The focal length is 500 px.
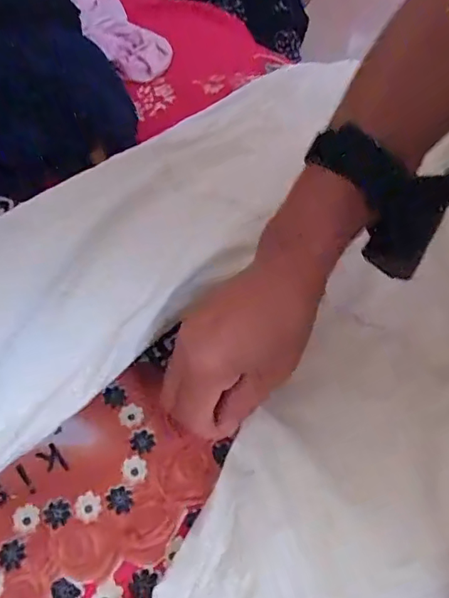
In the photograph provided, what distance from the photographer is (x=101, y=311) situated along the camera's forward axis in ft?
1.175

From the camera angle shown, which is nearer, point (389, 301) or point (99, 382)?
point (99, 382)

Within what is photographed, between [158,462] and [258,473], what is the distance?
0.072m

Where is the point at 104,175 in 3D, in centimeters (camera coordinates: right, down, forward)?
(-10.8, -11.1, 44.0)

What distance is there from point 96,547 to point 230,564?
8.8 centimetres

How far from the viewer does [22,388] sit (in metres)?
0.328

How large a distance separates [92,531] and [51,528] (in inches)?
1.06

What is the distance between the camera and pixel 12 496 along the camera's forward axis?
13.29 inches

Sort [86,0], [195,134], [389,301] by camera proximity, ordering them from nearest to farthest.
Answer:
[389,301]
[195,134]
[86,0]

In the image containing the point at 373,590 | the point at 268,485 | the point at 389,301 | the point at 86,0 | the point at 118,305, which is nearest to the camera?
the point at 373,590

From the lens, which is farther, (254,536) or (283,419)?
(283,419)

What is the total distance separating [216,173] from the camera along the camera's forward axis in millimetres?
472

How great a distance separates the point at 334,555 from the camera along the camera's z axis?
296 mm

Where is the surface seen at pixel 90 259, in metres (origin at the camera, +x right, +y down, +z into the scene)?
(-0.105, -0.031, 0.384)

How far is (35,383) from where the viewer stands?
33.1cm

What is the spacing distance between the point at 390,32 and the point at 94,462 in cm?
33.5

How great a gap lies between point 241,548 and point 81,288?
205 millimetres

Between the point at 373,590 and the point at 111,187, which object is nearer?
the point at 373,590

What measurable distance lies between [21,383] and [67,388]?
1.18 inches

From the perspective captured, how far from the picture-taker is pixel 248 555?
298mm

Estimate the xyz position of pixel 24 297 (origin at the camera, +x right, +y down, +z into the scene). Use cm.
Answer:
(-14.4, -0.2, 35.3)

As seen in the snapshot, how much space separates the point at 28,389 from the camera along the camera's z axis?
329 millimetres

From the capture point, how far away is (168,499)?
33.9 centimetres
